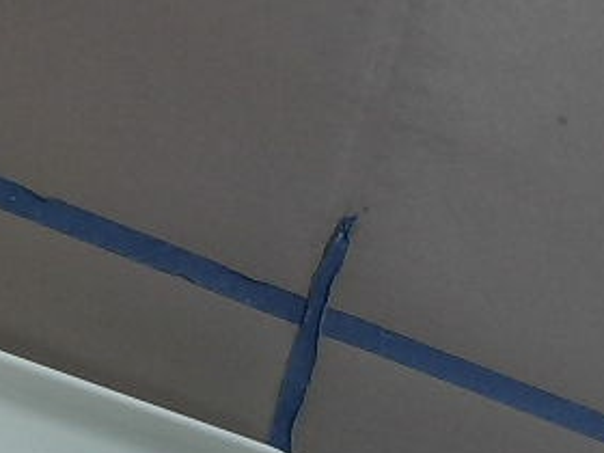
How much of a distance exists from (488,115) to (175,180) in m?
0.130

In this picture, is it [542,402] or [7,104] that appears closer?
[7,104]

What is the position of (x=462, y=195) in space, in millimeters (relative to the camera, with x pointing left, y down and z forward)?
(-59, -12, 382)

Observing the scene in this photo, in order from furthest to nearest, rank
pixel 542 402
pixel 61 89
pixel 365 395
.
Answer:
pixel 542 402, pixel 365 395, pixel 61 89

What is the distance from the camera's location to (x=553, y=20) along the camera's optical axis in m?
0.416

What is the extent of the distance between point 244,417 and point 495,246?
0.118 metres

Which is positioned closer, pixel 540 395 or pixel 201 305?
pixel 201 305

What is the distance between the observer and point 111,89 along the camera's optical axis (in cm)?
33.4

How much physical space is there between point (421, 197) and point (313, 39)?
70mm

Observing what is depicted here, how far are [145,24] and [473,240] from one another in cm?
14.3

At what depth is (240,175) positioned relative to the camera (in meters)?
0.347

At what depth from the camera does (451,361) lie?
36.6 centimetres

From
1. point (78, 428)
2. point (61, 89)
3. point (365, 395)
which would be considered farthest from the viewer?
point (365, 395)

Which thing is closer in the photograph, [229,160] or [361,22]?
[229,160]

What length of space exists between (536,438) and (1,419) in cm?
19.1

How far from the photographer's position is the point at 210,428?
1.033 feet

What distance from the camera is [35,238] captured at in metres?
0.314

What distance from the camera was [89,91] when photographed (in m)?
0.331

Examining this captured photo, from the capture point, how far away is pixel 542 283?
38.8 cm

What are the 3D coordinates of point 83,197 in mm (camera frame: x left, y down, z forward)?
(71, -10, 323)

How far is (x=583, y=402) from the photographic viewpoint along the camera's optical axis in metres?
0.385

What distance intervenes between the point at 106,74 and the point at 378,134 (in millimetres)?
103

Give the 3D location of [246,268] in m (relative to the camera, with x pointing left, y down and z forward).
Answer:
(0.019, 0.014, 0.341)
